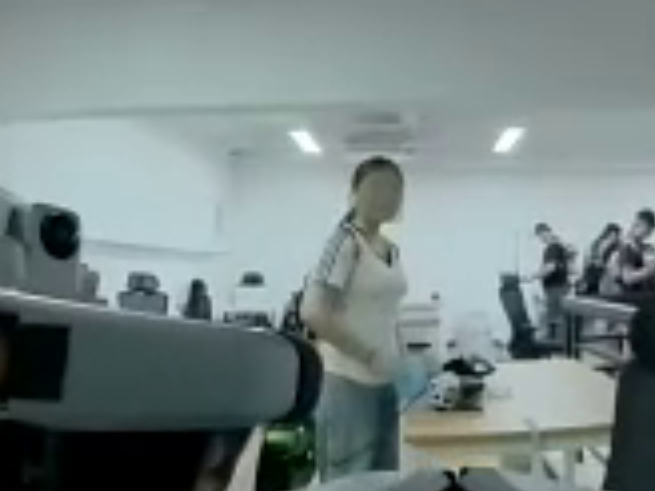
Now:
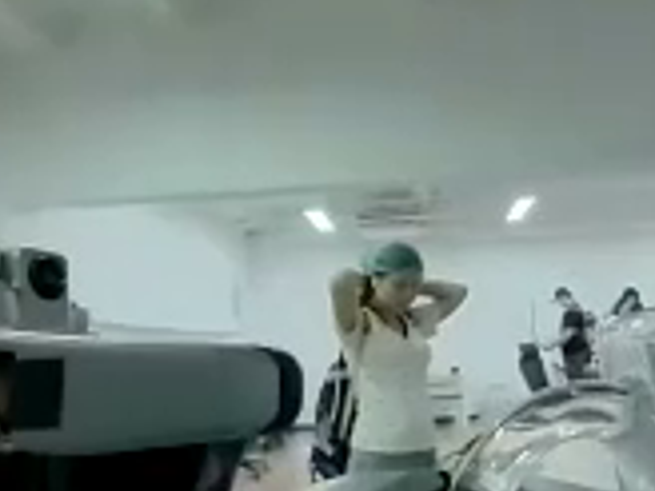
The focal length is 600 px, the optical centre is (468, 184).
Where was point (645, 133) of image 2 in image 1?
[638, 68]
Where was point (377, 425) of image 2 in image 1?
[353, 350]
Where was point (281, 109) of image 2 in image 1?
[266, 25]
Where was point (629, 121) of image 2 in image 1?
[623, 54]
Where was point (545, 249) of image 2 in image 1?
[530, 181]
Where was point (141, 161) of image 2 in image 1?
[121, 74]
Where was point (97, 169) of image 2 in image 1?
[77, 82]
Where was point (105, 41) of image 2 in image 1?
out of view
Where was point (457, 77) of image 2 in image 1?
out of view
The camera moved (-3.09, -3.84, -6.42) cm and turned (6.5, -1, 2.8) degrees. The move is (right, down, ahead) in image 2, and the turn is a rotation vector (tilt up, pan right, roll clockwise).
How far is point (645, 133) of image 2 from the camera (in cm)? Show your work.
In image 1: (638, 68)
Lens distortion: small
With the camera's turn undone = (638, 68) rotated by (-6.5, 1, -2.8) degrees = (642, 129)
Shift in y = 129 - 133 = -4 px, too small to triangulate
Estimated depth: about 356.2 cm
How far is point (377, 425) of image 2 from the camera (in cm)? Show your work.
In image 1: (353, 350)
Lens distortion: too large to triangulate
Estimated depth: about 189.9 cm
